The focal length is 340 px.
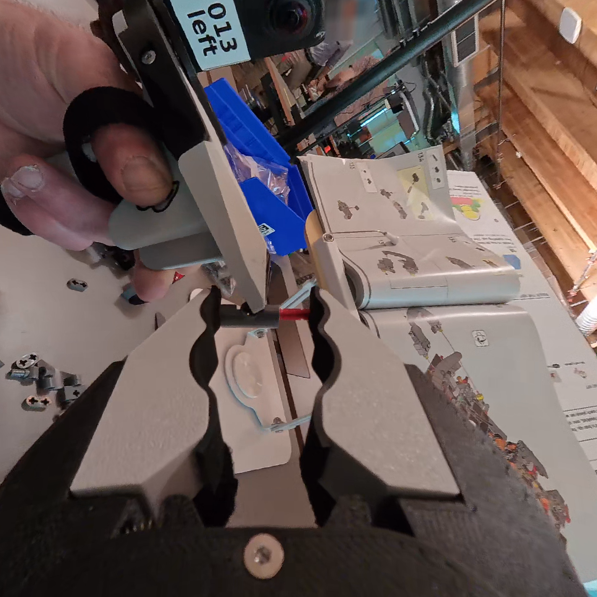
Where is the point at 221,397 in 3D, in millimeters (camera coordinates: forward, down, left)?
(375, 115, 91)

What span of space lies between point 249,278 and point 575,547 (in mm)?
367

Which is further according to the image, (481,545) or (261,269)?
(261,269)

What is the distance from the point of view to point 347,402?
0.08 metres

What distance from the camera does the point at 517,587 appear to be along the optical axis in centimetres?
5.0

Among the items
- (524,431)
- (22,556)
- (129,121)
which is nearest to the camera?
(22,556)

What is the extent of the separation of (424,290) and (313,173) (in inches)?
8.23

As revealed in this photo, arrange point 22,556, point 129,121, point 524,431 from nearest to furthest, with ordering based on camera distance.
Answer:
point 22,556 → point 129,121 → point 524,431

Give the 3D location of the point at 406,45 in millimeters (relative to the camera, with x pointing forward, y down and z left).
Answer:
(970, -659, -273)

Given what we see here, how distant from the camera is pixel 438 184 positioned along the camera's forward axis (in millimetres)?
486

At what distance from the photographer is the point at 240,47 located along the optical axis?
193mm

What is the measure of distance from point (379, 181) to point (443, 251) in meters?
0.14

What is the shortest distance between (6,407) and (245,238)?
0.646 feet

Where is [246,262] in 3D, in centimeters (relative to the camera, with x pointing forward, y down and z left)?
(12.7, -1.3, 2.0)

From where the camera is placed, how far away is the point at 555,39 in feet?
15.41

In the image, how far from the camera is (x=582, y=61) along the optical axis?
440.0cm

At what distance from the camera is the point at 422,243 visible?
0.42m

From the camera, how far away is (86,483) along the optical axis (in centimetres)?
5.7

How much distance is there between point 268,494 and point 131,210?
36.0 cm

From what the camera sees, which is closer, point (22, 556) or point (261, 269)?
point (22, 556)

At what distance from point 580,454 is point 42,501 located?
1.407ft

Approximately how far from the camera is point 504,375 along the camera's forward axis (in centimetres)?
35.0
